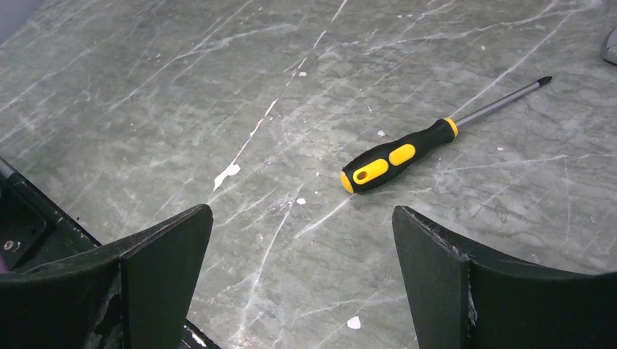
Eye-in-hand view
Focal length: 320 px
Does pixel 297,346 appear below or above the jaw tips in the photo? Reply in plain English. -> In the photo, pixel 297,346 is below the jaw tips.
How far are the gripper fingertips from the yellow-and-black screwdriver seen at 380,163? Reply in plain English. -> Close to 11.5 cm.
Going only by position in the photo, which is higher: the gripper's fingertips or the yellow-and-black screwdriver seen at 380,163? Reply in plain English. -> The yellow-and-black screwdriver seen at 380,163 is higher in the photo.
